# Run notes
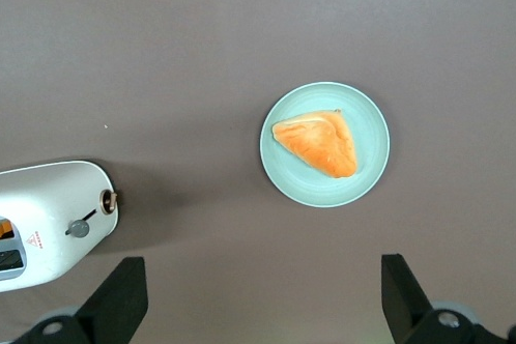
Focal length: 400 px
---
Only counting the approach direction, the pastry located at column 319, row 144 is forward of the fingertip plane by 43.6 cm.
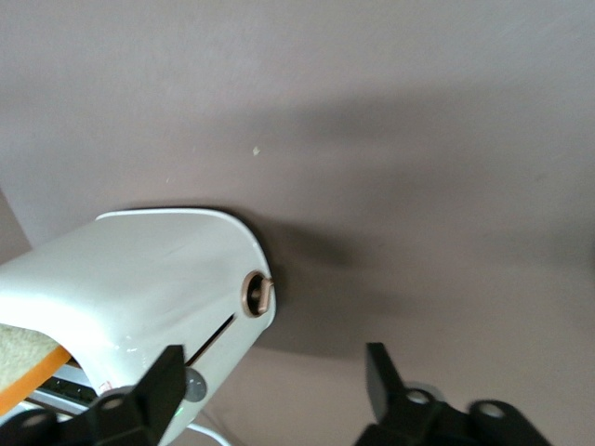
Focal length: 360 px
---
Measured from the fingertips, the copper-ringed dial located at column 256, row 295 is 15.0 cm away.
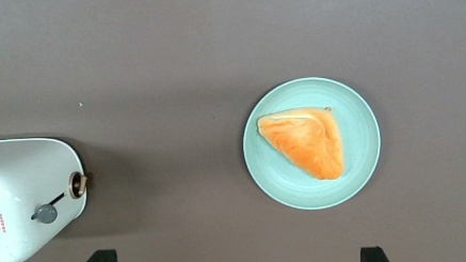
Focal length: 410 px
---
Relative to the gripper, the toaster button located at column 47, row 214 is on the left.
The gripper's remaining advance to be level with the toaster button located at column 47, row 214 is 32.8 cm.
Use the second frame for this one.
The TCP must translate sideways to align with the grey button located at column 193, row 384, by 5.5 cm left.
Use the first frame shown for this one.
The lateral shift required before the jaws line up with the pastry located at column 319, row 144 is 4.7 cm right.
